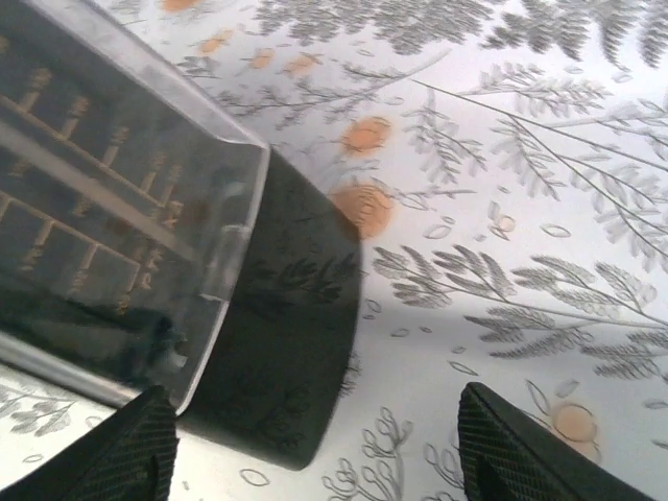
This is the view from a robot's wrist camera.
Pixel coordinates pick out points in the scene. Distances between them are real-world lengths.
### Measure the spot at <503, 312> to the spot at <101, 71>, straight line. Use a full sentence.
The straight-line distance between the spot at <503, 312> and the spot at <101, 71> is 13.5 centimetres.

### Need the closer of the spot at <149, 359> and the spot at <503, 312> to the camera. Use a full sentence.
Of the spot at <149, 359> and the spot at <503, 312>, the one in front from the camera's view is the spot at <149, 359>.

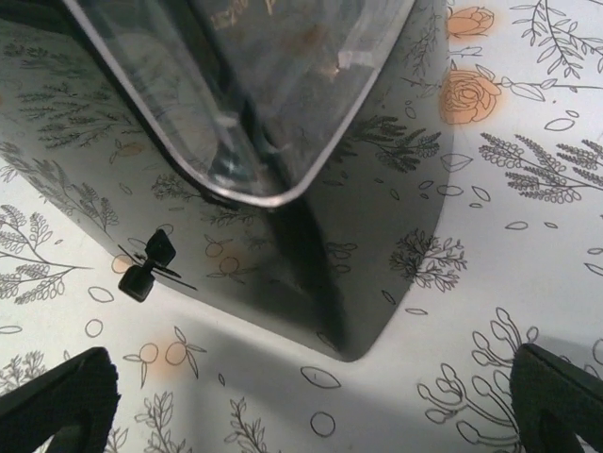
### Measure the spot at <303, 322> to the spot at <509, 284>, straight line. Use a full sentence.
The straight-line distance between the spot at <303, 322> and the spot at <509, 284> is 5.7 centimetres.

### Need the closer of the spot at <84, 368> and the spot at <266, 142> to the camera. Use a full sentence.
Of the spot at <84, 368> and the spot at <266, 142>, the one in front from the camera's view is the spot at <266, 142>.

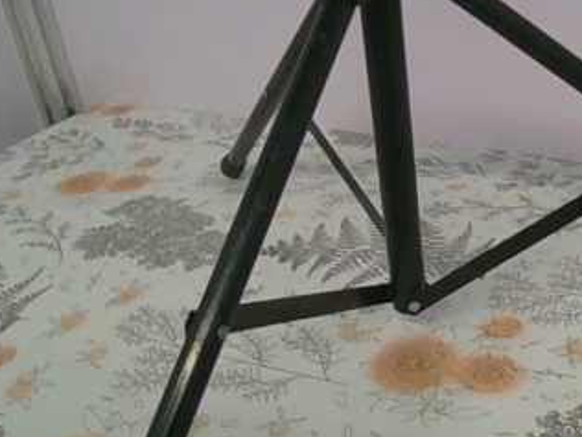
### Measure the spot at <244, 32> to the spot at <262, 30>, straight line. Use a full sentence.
The straight-line distance between the spot at <244, 32> and the spot at <262, 30> is 2.1 centimetres.

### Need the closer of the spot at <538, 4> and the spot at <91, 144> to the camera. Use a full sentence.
Of the spot at <538, 4> and the spot at <91, 144>, the one in front from the camera's view is the spot at <538, 4>.

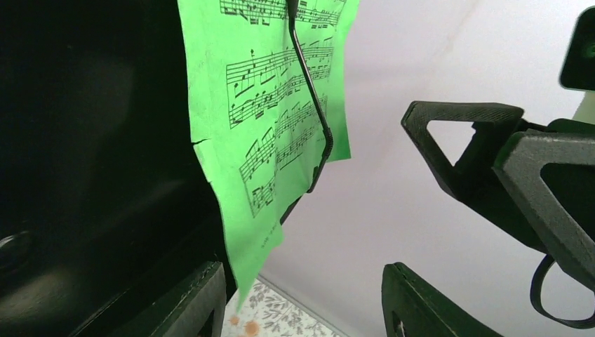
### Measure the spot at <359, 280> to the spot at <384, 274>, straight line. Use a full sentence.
The straight-line distance between the spot at <359, 280> and the spot at <384, 274> is 61.8 centimetres.

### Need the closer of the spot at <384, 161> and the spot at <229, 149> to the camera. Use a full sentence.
Of the spot at <384, 161> and the spot at <229, 149>, the one in front from the camera's view is the spot at <229, 149>.

